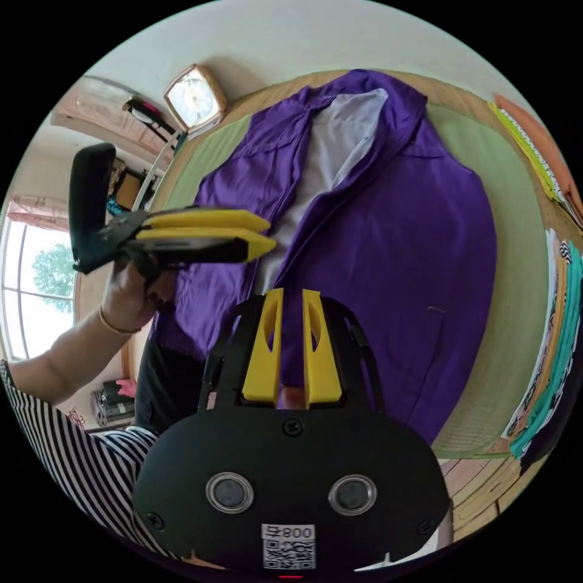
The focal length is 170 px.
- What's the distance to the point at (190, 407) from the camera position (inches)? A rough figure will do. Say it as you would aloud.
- eleven inches
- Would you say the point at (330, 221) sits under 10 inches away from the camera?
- yes
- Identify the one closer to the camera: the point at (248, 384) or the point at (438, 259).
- the point at (248, 384)
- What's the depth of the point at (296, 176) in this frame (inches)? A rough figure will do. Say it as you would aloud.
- nine inches
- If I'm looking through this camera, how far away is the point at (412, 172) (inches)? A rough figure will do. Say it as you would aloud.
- six inches
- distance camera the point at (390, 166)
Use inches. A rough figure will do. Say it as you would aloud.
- six inches
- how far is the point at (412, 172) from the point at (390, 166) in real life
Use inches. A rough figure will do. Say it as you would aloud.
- one inch
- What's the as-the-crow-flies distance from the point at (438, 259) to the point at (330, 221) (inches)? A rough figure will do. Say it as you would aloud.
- five inches
